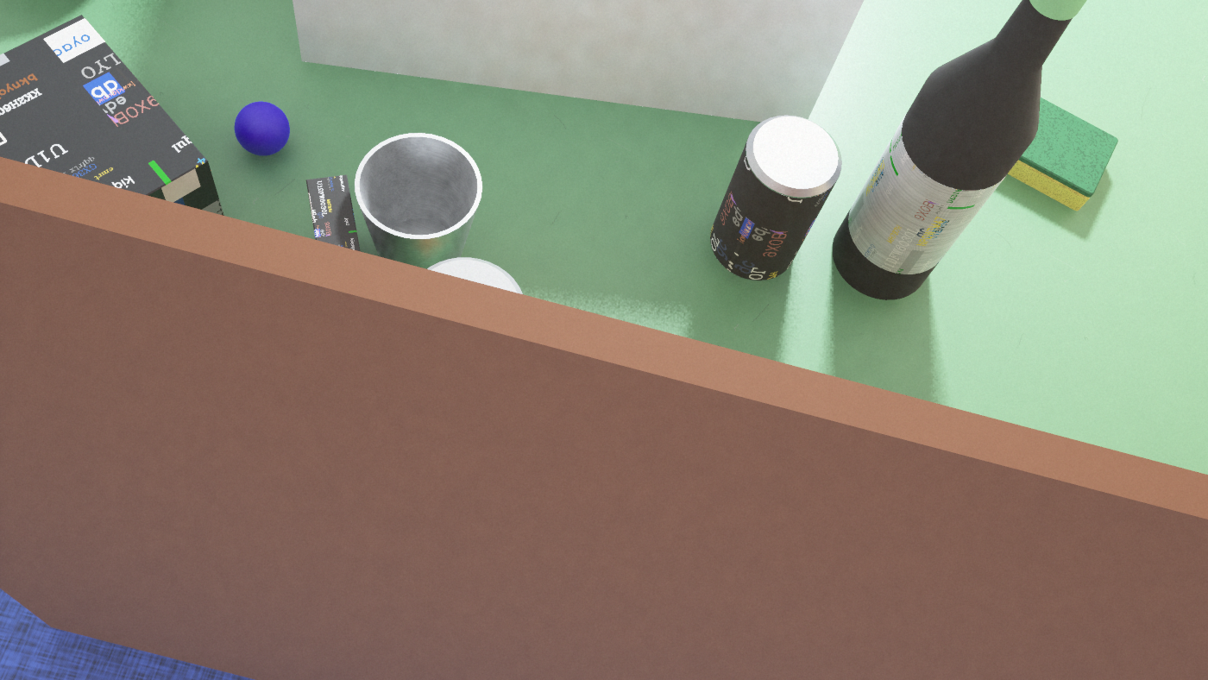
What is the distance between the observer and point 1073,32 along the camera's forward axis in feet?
3.391

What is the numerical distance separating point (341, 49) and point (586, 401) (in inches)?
19.51

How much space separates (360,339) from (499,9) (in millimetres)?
414

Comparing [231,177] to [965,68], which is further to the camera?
[231,177]

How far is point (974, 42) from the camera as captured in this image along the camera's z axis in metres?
1.013

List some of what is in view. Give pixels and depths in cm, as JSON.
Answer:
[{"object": "can", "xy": [774, 197], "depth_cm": 77.8}]

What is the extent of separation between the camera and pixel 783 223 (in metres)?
0.801

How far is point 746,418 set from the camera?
49.2 centimetres

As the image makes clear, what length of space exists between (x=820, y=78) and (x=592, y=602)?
0.425 m

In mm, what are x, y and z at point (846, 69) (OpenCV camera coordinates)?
(202, -226, 981)

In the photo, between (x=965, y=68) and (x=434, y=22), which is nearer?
(x=965, y=68)

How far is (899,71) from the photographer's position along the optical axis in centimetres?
98.8

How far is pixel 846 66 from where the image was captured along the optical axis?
0.982m

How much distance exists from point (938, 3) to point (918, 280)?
11.95 inches

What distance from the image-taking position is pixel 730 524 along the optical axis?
0.608m

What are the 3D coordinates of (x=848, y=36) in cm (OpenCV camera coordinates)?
(20.7, -25.7, 99.7)

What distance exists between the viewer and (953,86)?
0.712m
